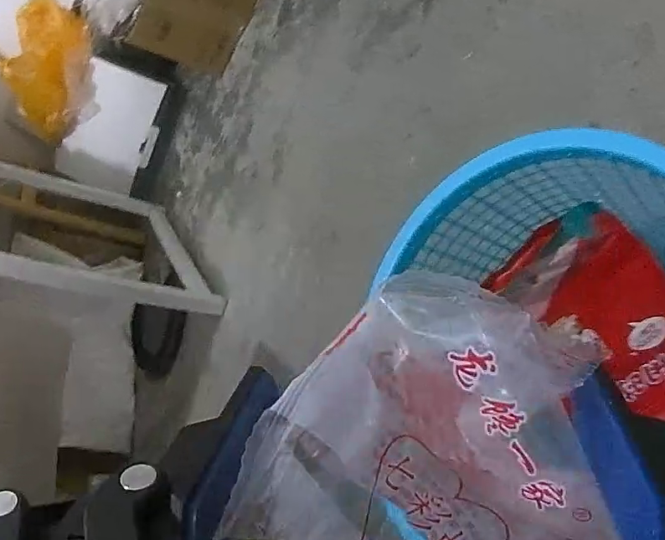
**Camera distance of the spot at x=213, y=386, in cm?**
That's 95.2 cm.

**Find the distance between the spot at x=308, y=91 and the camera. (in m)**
Roughly 0.852 m.

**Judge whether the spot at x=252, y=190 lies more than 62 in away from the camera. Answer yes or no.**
no

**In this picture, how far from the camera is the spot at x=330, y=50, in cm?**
Somewhere near 82.8 cm.

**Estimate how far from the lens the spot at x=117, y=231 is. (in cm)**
Its depth is about 143.2 cm.

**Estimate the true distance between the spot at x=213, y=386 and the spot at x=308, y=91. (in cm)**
About 56.3 cm, straight-line.

